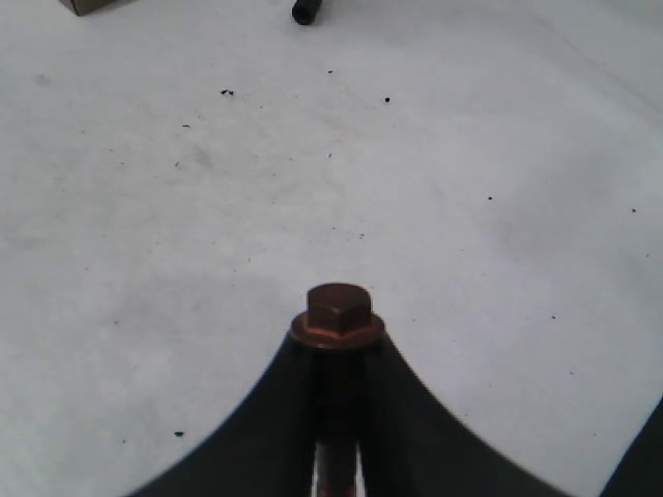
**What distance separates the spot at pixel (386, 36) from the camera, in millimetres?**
384 mm.

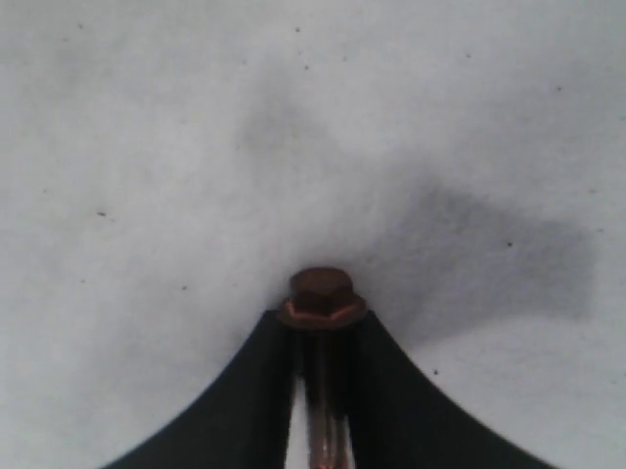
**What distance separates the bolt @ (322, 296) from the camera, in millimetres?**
102 mm.

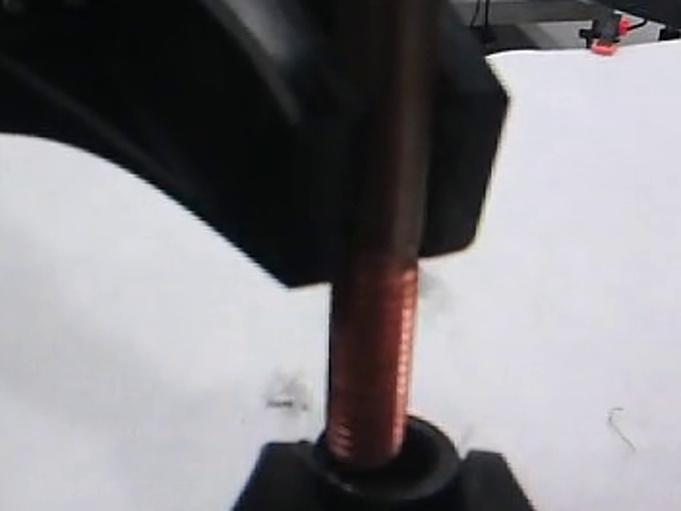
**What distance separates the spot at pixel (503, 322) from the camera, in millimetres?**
443 mm.

